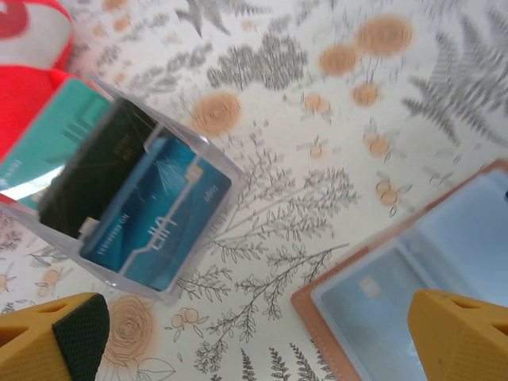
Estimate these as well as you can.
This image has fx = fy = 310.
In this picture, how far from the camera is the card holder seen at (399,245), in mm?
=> Around 184 millimeters.
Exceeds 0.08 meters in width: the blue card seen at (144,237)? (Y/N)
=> N.
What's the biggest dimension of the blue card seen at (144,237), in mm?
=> Around 84 millimeters.
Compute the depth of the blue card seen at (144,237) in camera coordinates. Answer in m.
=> Around 0.192 meters.
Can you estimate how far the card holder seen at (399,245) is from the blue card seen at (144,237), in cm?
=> Around 15.4 centimeters.
